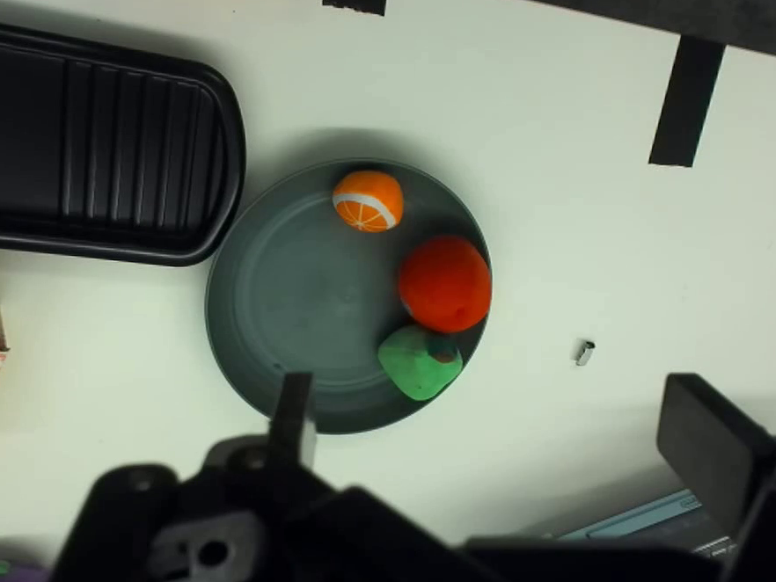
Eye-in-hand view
### Standing equally far from each, which of the green toy at pixel (419,361) or the black rectangular tray at pixel (50,134) would call for the longer focal length to fill the shot?
the green toy

### If a gripper carried one of them right in front of its camera, which would leave more of the scene visible, the green toy at pixel (419,361) or the black rectangular tray at pixel (50,134)?
the green toy

### If the camera pans steadily, which direction, right or left, makes the black rectangular tray at pixel (50,134) drop out of view soonest?
right

### Would the test x > width / 2 evaluate to true for the black rectangular tray at pixel (50,134)?
no

